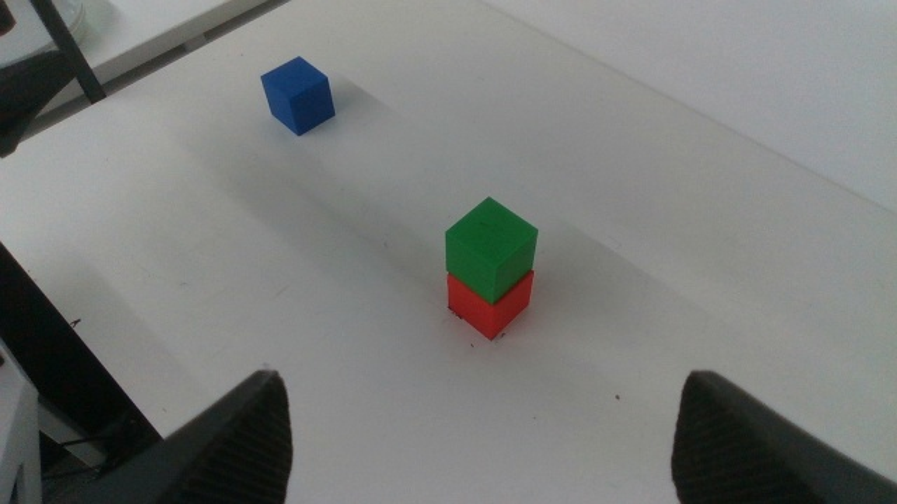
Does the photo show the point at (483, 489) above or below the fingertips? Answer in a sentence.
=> In the photo, the point at (483, 489) is below the fingertips.
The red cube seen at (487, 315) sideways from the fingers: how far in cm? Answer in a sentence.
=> Taken left-right from the claw, the red cube seen at (487, 315) is located 2.2 cm to the right.
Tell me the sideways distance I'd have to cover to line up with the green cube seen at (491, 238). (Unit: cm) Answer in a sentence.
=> Centering the tool tip on the green cube seen at (491, 238) calls for a sideways translation of 2.3 cm to the right.
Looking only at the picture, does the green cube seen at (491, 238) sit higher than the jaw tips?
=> Yes.
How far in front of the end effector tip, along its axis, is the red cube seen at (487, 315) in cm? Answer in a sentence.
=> The fingertips would come level with the red cube seen at (487, 315) after a forward move of 35.6 cm.
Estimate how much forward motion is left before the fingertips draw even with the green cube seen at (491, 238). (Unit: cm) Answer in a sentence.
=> Ignoring sideways offset, the green cube seen at (491, 238) is ahead of the fingertips along the approach axis by 33.4 cm.
